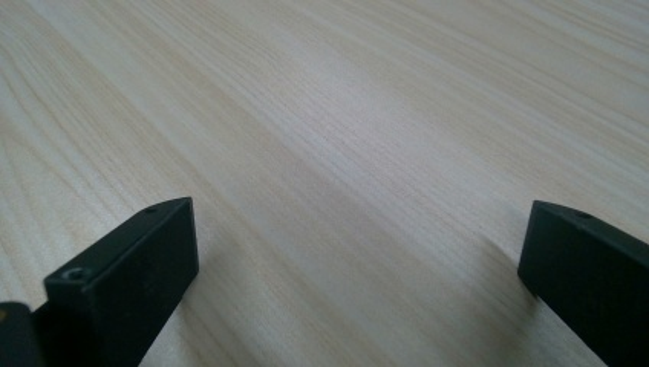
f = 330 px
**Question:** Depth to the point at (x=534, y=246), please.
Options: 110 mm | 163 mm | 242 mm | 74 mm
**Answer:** 74 mm

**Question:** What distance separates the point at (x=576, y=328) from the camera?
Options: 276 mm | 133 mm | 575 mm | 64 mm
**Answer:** 64 mm

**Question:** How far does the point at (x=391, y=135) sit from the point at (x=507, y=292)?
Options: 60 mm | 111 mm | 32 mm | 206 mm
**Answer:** 60 mm

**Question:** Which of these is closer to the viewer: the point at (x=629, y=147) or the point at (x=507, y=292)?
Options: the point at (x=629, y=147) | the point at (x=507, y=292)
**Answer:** the point at (x=507, y=292)

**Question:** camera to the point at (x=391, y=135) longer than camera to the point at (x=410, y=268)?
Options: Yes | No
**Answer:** Yes

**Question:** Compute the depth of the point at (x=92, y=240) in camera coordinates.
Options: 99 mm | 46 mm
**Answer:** 99 mm

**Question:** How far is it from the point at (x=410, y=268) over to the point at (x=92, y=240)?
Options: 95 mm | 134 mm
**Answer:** 95 mm

